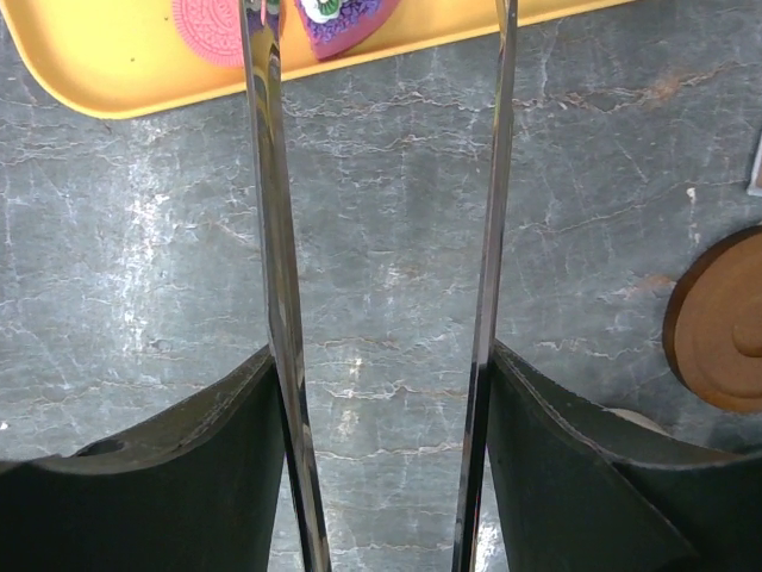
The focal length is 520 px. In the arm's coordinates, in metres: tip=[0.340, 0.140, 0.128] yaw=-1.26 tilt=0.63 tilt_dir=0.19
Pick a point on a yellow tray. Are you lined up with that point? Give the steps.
Yellow tray: pixel (105, 53)
Where the gripper would land if it went straight down: (365, 264)
Gap right in the picture ≈ -0.111 m
Gap up in the picture ≈ 0.099 m
Picture right, in the arm's axes = (cos(yaw), sin(yaw)) = (cos(-1.26), sin(-1.26)) = (0.306, -0.952)
Picture up, in the arm's axes = (-sin(yaw), cos(yaw)) = (0.952, 0.306)
Move = gap right × picture right + gap up × picture up = -0.111 × (0.306, -0.952) + 0.099 × (0.952, 0.306) = (0.060, 0.136) m
Target = tip + move = (0.340, 0.140) + (0.060, 0.136) = (0.400, 0.276) m
Distance to move = √(0.060² + 0.136²) = 0.149 m
Lined up (within 0.02 m)? 0.149 ≥ 0.02, so no
